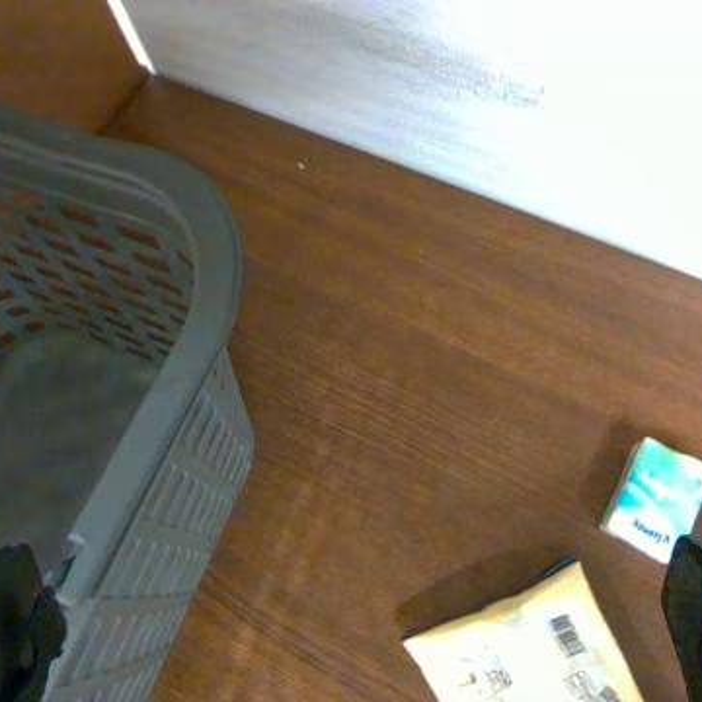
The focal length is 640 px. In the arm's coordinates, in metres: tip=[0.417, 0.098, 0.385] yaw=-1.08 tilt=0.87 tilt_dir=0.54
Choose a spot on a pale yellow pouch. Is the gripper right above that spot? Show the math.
Pale yellow pouch: pixel (525, 644)
Where the gripper would land: (389, 616)
Offset right in the picture: about 0.091 m
Offset up in the picture: about -0.018 m
Picture right, in the arm's axes = (cos(yaw), sin(yaw)) = (cos(-1.08), sin(-1.08)) = (0.471, -0.882)
Picture up, in the arm's axes = (-sin(yaw), cos(yaw)) = (0.882, 0.471)
Move = offset right * picture right + offset up * picture up = 0.091 * (0.471, -0.882) + (-0.018) * (0.882, 0.471) = (0.027, -0.089) m
New position = tip + move = (0.417, 0.098) + (0.027, -0.089) = (0.444, 0.009) m
Length of the move = sqrt(0.027^2 + (-0.089)^2) = 0.093 m
Lined up (within 0.02 m)? 0.093 >= 0.02, so no
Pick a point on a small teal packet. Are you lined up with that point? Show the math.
Small teal packet: pixel (660, 496)
Where the gripper would land: (389, 616)
Offset right in the picture: about 0.197 m
Offset up in the picture: about 0.080 m
Picture right, in the arm's axes = (cos(yaw), sin(yaw)) = (cos(-1.08), sin(-1.08)) = (0.471, -0.882)
Picture up, in the arm's axes = (-sin(yaw), cos(yaw)) = (0.882, 0.471)
Move = offset right * picture right + offset up * picture up = 0.197 * (0.471, -0.882) + 0.080 * (0.882, 0.471) = (0.163, -0.136) m
New position = tip + move = (0.417, 0.098) + (0.163, -0.136) = (0.580, -0.038) m
Length of the move = sqrt(0.163^2 + (-0.136)^2) = 0.212 m
Lined up (within 0.02 m)? 0.212 >= 0.02, so no
